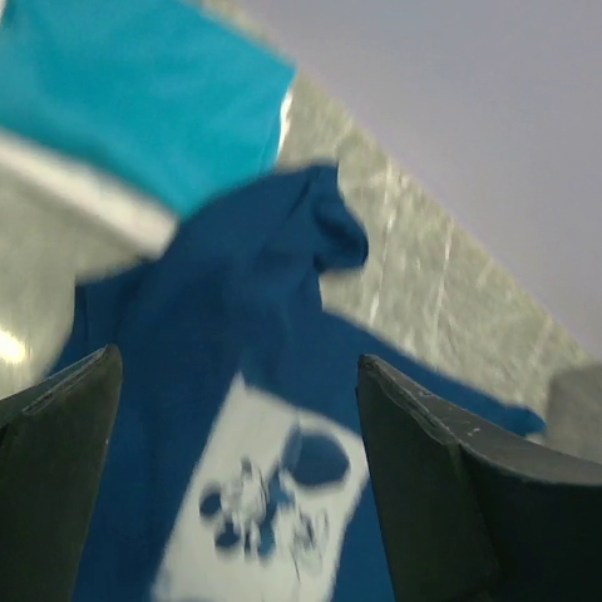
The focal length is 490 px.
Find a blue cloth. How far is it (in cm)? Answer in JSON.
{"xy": [141, 88], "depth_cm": 37.8}
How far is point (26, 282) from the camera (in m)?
0.359
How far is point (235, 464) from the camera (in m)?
0.421
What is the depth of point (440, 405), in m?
0.101
